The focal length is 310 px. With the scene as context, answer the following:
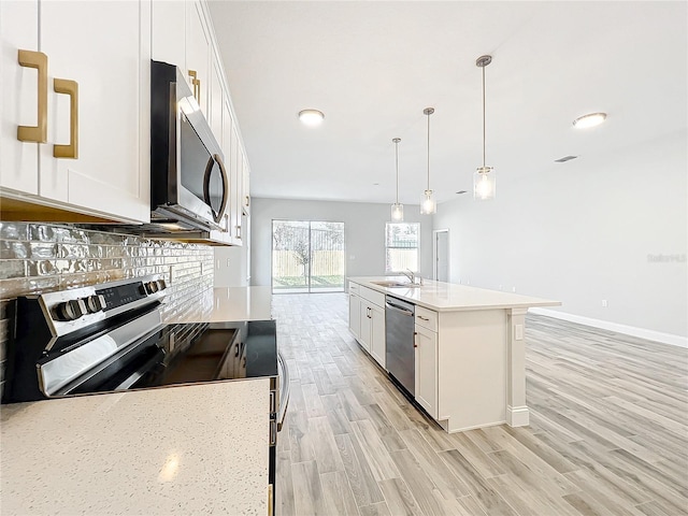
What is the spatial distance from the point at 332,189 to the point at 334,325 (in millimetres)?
3492

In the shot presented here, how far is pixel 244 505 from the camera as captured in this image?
47 cm

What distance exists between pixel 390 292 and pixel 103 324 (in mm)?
2202

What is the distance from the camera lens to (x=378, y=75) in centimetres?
257

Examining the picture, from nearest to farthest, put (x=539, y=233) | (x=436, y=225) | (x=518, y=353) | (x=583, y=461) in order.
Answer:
(x=583, y=461)
(x=518, y=353)
(x=539, y=233)
(x=436, y=225)

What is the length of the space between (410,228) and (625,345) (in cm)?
644

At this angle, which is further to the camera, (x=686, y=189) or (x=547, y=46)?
(x=686, y=189)

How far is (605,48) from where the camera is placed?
7.52 ft

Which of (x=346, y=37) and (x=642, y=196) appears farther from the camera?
(x=642, y=196)

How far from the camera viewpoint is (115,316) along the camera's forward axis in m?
1.08

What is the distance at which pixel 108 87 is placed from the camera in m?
0.63

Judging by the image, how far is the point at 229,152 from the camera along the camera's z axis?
87.4 inches

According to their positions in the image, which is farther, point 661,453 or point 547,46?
point 547,46

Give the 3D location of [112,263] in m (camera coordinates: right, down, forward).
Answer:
(-0.90, 0.02, 1.21)

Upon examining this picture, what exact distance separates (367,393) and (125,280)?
211cm

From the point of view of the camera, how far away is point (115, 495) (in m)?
0.48

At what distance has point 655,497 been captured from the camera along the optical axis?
1568 mm

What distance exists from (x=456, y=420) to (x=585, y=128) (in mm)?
3751

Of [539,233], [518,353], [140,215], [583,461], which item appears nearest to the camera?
[140,215]

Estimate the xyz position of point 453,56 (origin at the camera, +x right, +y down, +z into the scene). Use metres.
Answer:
(0.81, -1.50, 2.32)

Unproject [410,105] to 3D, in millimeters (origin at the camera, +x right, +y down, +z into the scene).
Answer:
(660, -1518, 3113)

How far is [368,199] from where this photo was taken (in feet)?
28.6

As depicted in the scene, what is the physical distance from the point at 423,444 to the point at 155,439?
183 centimetres
